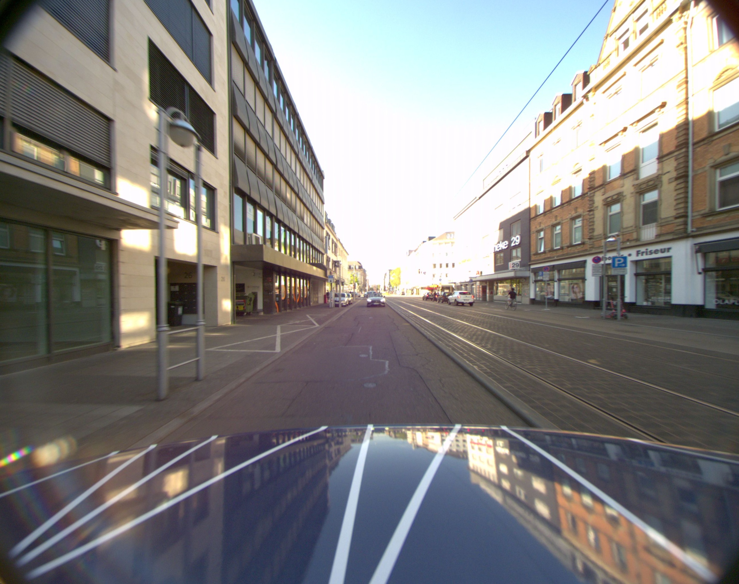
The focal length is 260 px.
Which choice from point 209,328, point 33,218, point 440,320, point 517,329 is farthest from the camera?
point 440,320

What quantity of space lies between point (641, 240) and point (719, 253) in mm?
3383

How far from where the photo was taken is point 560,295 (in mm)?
23318

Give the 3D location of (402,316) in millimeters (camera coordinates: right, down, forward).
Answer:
(1893, 1255, 15439)

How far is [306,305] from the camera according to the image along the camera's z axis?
26073 mm

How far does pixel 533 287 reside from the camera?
26945mm

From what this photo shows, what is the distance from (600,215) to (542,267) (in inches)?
201

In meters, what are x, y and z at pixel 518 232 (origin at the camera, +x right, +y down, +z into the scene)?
(16.77, -7.04, 29.45)

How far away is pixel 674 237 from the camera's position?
1387 centimetres

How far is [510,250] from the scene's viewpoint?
31.2 meters

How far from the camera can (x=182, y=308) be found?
37.6ft

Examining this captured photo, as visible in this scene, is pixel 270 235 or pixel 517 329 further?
pixel 270 235

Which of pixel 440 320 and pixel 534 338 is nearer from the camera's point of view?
pixel 534 338

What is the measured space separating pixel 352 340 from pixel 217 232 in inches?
297

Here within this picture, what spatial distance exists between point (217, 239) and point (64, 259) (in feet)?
15.1

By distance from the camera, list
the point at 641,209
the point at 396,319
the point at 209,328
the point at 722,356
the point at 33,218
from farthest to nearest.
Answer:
the point at 641,209 → the point at 396,319 → the point at 209,328 → the point at 722,356 → the point at 33,218

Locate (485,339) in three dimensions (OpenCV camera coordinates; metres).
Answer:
(3.52, 1.37, 7.98)

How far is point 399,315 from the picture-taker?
1654 cm

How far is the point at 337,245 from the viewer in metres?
47.3

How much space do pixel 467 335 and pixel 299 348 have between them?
18.2 ft

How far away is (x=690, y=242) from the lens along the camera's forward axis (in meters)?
13.4

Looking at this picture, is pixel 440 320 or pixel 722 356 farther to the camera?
pixel 440 320

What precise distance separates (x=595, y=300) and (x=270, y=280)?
23310 millimetres
